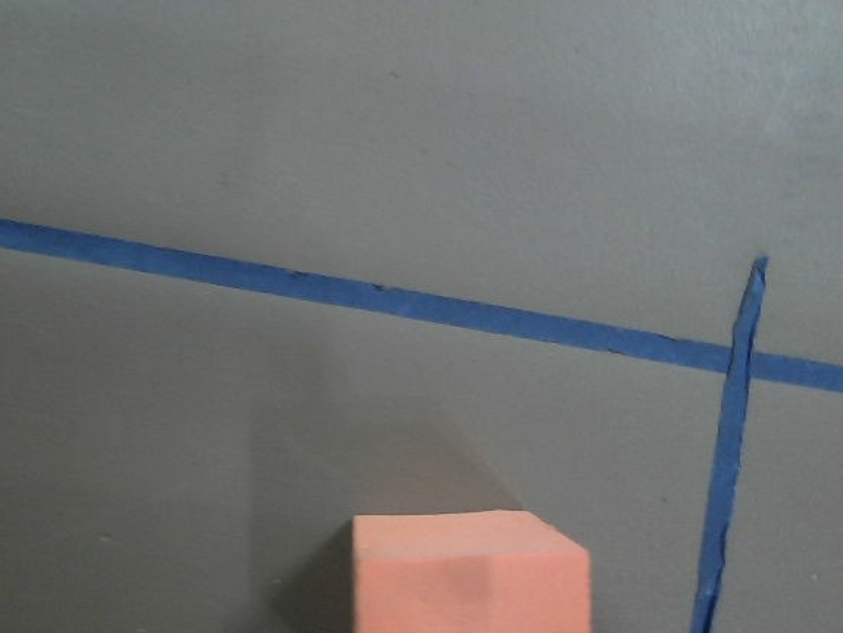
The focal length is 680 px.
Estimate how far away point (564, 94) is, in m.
0.251
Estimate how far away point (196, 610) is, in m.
0.233
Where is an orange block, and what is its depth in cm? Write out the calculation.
Location: (475, 599)
Edges: (355, 608), (589, 608)
Size in pixels = 589 − 355 = 234 px
True size ≈ 6.2 cm
Distance = focal length × true size ÷ size in pixels = 680 × 6.2 ÷ 234 = 18.0 cm
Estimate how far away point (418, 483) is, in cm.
24.1
